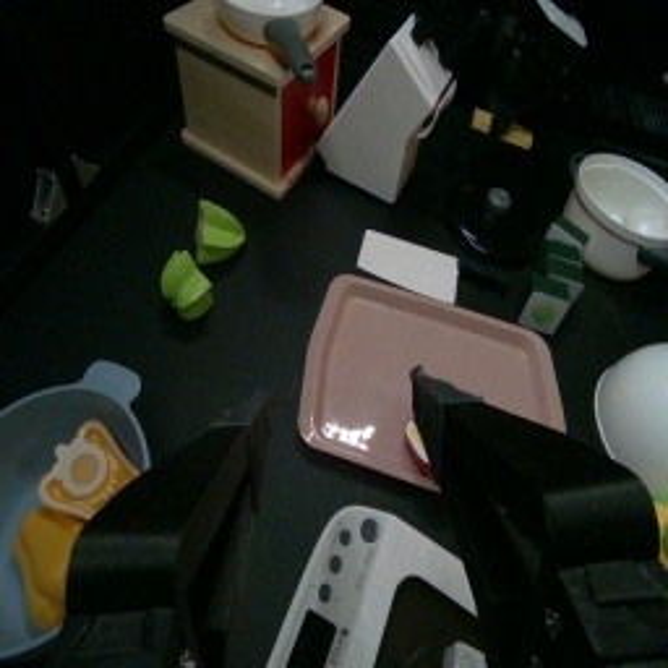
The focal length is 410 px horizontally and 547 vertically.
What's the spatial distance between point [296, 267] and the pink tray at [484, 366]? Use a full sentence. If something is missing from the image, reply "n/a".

distance from point [296, 267] to the pink tray at [484, 366] is roughly 202 mm

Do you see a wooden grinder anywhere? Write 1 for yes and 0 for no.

1

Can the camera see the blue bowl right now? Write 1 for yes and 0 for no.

1

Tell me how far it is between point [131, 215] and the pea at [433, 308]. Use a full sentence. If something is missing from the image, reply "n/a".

n/a

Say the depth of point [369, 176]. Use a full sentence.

The distance between the camera and point [369, 176] comes out to 481 mm.

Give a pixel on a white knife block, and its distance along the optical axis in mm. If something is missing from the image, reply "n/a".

[395, 110], 425 mm

